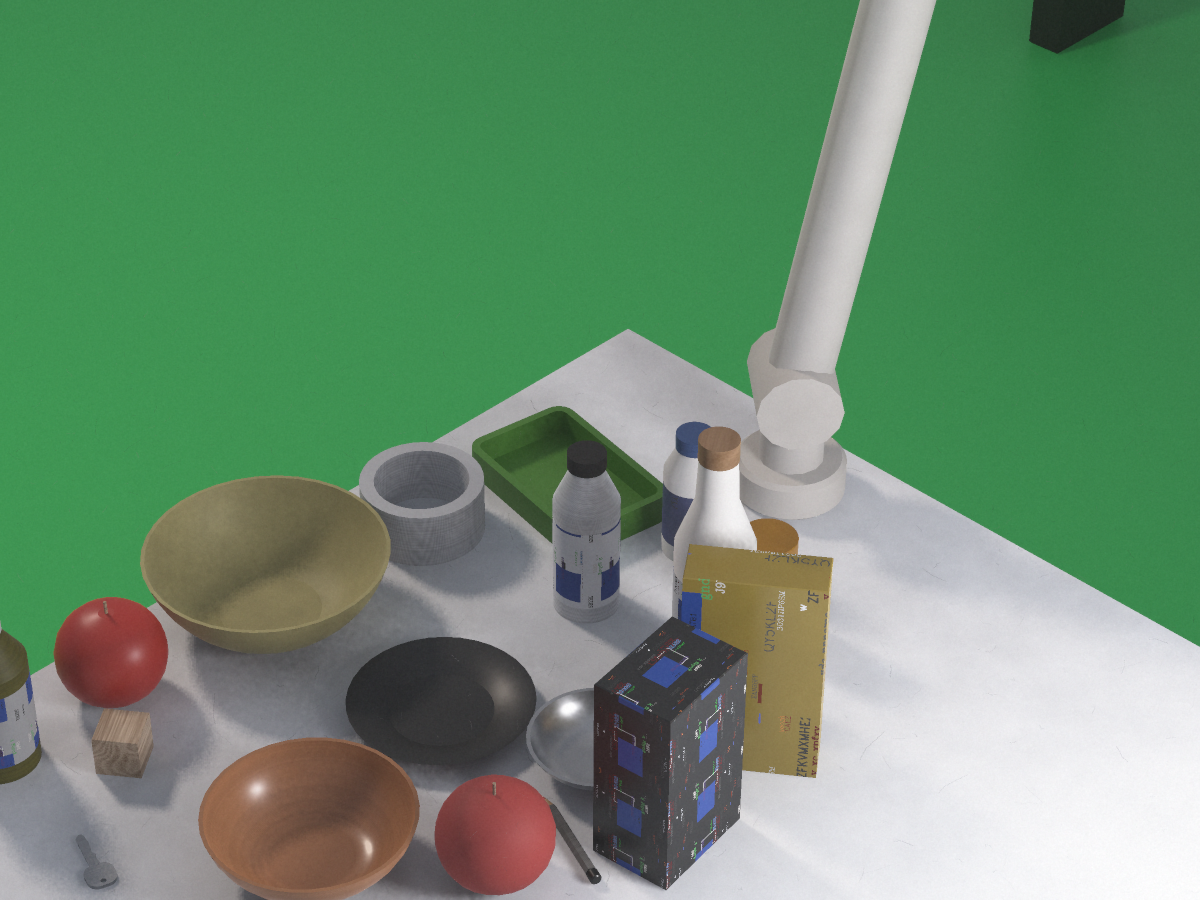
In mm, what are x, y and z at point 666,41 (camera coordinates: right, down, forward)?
(108, -666, 4650)

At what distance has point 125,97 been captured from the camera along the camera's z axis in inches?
176.98

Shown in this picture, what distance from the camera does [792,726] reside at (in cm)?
203.4

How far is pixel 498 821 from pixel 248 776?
0.201m

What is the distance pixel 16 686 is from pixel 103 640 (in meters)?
0.083

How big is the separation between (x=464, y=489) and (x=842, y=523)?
30.6 cm

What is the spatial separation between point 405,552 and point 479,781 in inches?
13.25

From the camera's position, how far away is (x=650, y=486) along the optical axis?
90.60 inches

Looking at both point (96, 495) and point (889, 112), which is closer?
point (889, 112)

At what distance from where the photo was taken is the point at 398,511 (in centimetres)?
223.0

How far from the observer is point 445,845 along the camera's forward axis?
1934 millimetres

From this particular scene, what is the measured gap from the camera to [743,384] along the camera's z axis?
3886 millimetres

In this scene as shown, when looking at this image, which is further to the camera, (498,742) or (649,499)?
(649,499)

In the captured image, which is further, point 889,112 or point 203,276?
point 203,276

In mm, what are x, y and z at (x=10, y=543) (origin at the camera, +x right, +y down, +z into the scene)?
(-744, 118, 3602)

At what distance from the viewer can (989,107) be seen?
4.486m

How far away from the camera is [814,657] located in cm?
199.2

